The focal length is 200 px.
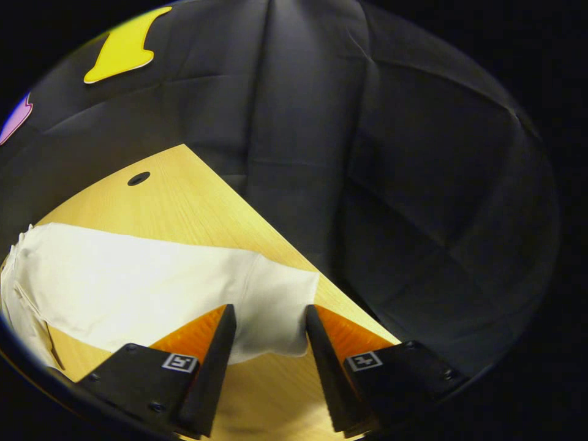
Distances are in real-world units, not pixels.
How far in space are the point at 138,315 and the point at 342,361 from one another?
0.173 m

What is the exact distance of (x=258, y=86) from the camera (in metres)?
0.382

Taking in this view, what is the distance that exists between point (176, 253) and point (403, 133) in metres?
0.423

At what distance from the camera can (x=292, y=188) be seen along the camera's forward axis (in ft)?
1.798

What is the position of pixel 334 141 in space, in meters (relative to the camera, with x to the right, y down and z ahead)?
(0.101, -0.215, 0.432)

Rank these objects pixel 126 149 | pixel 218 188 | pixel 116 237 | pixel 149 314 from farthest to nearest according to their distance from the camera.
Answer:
1. pixel 126 149
2. pixel 218 188
3. pixel 116 237
4. pixel 149 314

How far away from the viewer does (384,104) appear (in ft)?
0.965

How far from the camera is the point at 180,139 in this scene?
1.420 ft

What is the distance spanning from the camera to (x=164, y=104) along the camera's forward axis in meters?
0.320

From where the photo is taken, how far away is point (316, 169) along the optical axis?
1.626ft

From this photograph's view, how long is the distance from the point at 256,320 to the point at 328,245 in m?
0.572

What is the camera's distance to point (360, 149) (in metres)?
0.404

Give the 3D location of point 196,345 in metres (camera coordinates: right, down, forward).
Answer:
(-0.047, 0.072, 0.071)

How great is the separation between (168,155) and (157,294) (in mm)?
400

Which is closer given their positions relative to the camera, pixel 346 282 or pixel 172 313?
pixel 172 313

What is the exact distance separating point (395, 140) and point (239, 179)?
0.458 meters

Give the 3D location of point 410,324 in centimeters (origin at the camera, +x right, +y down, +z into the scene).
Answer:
(35.8, 33.9, 42.8)

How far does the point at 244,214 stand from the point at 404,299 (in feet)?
1.589

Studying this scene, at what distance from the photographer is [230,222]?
8.71 inches

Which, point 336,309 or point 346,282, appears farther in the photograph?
point 346,282

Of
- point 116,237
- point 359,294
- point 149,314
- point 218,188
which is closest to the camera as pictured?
point 149,314

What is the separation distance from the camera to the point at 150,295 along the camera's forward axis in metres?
0.135

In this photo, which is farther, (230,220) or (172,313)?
(230,220)
